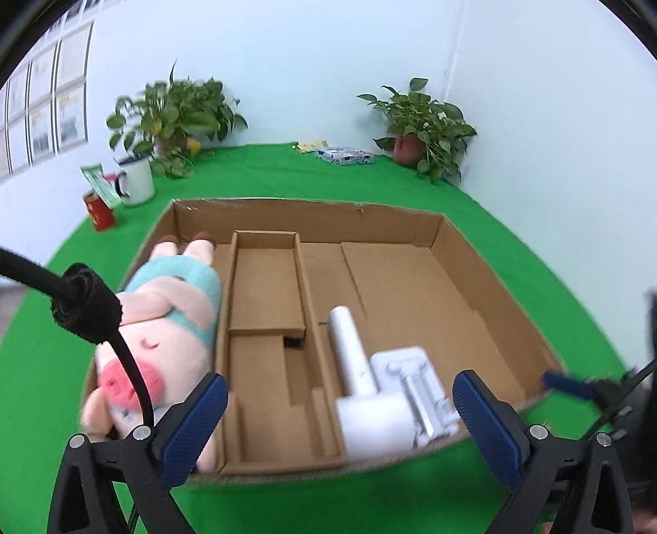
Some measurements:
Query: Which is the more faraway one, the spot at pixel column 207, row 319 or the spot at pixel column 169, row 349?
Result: The spot at pixel column 207, row 319
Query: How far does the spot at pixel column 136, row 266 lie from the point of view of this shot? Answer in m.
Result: ~0.230 m
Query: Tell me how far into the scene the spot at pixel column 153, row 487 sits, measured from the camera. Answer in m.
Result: ~0.038 m
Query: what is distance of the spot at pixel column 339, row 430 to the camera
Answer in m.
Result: ~0.146 m
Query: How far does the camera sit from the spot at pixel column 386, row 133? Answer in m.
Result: ~1.086 m
